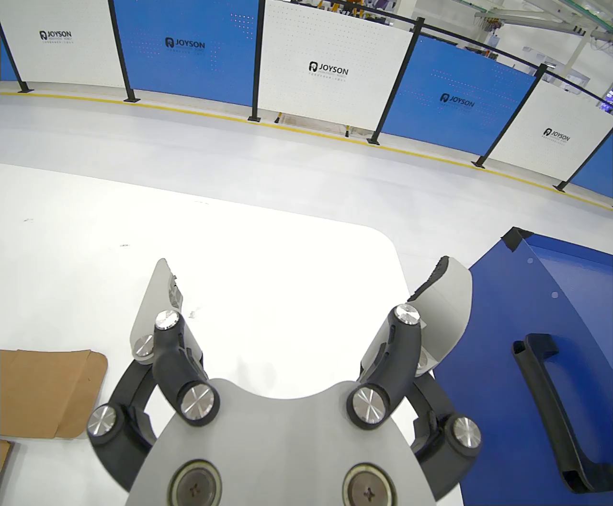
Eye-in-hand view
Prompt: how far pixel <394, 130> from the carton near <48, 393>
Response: 3.25 meters.

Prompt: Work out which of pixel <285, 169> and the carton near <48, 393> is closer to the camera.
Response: The carton near <48, 393>.

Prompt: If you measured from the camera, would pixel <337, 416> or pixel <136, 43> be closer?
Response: Pixel <337, 416>.

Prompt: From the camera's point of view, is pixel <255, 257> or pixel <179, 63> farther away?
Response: Pixel <179, 63>.

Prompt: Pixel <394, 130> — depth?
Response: 2.67 meters.

